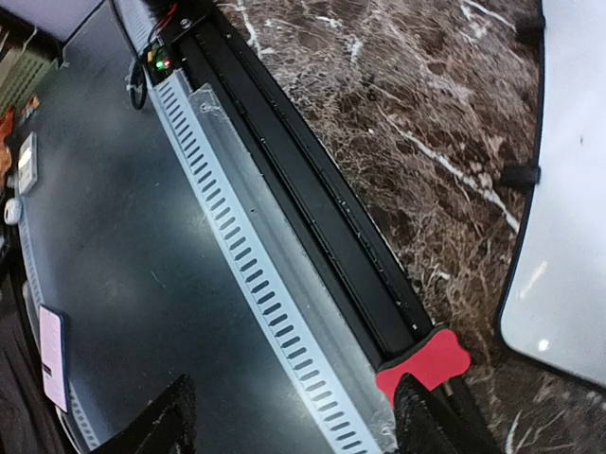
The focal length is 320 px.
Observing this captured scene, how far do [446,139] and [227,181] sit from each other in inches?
7.77

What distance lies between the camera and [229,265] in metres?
0.287

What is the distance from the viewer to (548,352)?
0.474 ft

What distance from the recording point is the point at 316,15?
29.0cm

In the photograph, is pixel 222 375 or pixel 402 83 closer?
pixel 402 83

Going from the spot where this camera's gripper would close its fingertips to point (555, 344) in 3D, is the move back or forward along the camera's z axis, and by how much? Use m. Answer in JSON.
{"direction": "forward", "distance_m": 0.049}

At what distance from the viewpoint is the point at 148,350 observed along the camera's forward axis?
30.9 centimetres

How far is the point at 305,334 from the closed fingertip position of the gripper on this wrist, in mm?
169

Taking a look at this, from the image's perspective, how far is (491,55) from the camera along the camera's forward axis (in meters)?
0.230

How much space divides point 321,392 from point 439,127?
0.793 ft

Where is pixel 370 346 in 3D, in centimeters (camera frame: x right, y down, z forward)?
(6.0, 9.4, 24.1)

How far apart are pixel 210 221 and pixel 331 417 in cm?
20.8

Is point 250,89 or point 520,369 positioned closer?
point 520,369

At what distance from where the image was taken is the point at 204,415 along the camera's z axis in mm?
281

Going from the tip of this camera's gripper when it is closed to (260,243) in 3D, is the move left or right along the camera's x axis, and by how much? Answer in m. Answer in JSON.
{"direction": "left", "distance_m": 0.029}

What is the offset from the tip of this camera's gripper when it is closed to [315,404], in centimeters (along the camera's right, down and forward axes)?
(1.8, 9.9, 15.5)

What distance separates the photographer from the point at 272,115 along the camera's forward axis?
29.1cm

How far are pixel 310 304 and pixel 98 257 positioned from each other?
26.9 centimetres

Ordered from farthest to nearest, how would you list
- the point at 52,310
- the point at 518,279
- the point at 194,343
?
1. the point at 52,310
2. the point at 194,343
3. the point at 518,279

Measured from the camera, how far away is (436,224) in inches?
9.30

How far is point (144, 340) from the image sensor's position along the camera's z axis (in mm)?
312

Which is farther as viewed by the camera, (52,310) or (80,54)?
(80,54)

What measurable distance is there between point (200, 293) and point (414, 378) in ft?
0.799

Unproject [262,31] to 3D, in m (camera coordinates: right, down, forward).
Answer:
(-0.034, -0.214, 0.309)

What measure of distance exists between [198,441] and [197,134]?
32.3 centimetres

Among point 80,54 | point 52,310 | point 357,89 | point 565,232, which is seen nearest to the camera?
point 565,232

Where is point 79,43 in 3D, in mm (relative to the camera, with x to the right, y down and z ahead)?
(-400, -342, 445)
